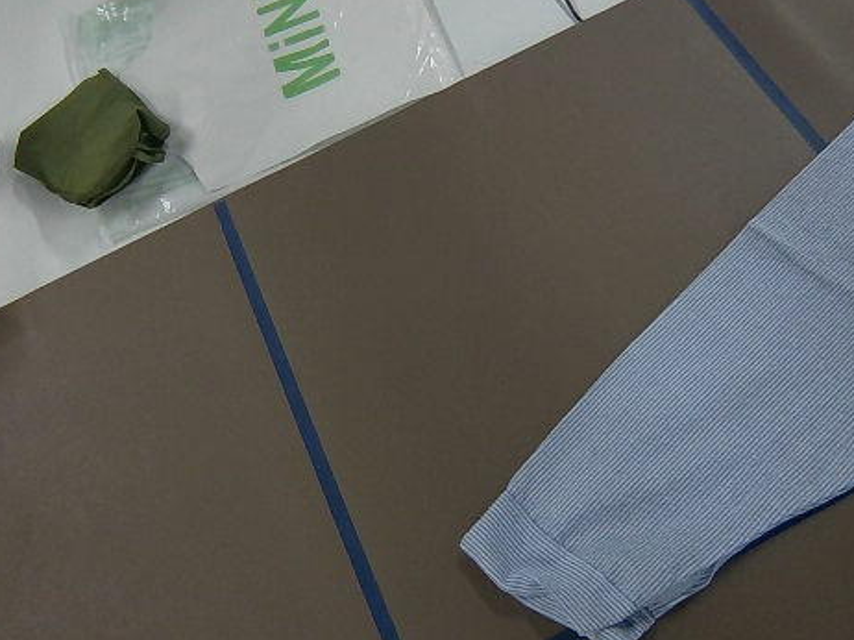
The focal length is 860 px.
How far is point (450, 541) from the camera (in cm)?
52.3
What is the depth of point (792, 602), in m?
0.481
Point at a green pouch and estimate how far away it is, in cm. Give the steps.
Position in the image: (93, 143)
Opposite edges: (44, 184), (143, 103)
Apparent size = √((143 - 44)² + (184 - 103)²) = 128 px
Physical size ≈ 11.3 cm
Depth = focal length × physical size / apparent size = 860 × 11.3 / 128 = 75.9 cm
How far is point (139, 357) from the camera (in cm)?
60.8
